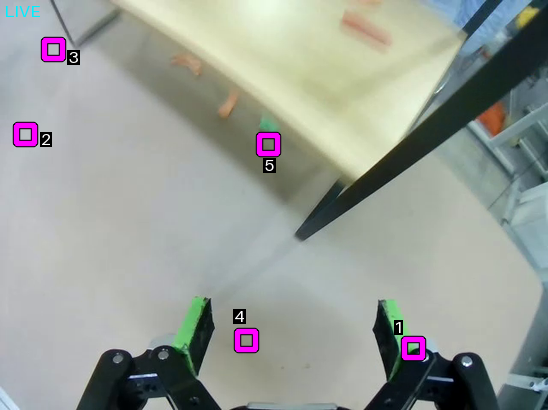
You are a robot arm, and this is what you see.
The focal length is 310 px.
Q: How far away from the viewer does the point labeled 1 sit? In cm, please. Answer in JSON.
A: {"result_cm": 9.5}
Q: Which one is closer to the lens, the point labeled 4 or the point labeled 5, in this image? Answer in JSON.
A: {"result": "point labeled 4"}
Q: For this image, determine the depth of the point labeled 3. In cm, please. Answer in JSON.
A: {"result_cm": 32.6}
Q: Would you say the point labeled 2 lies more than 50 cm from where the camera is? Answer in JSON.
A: {"result": false}
